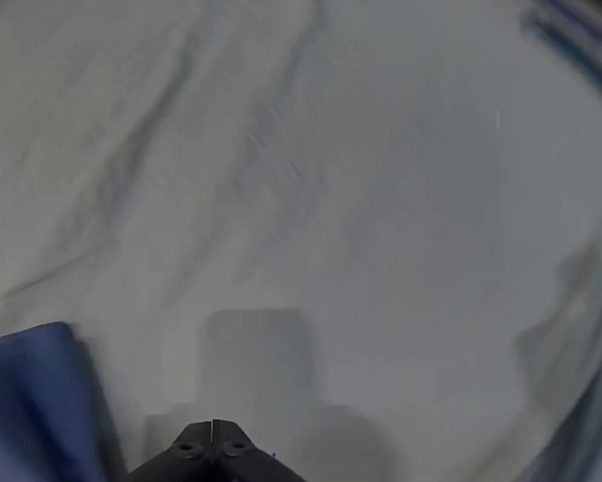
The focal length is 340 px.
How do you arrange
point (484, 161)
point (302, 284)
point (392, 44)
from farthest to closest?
point (392, 44), point (484, 161), point (302, 284)

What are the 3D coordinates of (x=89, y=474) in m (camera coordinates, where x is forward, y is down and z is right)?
(0.112, 0.110, -0.092)

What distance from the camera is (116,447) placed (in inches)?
5.02

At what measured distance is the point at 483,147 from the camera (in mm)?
258

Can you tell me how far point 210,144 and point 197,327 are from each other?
0.406ft

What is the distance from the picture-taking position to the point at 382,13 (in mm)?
352

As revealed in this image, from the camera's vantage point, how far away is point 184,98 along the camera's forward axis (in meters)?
0.24

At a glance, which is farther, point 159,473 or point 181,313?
point 181,313

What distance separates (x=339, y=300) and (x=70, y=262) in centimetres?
15.5

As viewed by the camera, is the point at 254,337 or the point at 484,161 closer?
the point at 254,337

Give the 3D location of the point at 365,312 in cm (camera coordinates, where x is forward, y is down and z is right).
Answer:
(18.0, 3.6, 3.5)

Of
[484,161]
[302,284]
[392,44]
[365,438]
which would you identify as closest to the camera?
[365,438]

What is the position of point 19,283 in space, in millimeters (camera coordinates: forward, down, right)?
(155, 23, -166)

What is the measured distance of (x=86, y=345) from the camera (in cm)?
14.8

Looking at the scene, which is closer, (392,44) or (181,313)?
(181,313)

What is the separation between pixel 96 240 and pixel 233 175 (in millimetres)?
93

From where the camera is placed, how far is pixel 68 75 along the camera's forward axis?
25.5 cm

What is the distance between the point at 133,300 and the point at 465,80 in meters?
0.35

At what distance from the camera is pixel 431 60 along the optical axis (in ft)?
1.02

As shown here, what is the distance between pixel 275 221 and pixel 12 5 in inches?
26.84

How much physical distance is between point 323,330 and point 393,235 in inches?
2.84

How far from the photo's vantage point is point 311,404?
154mm

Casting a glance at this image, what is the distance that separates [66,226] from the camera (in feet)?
0.59
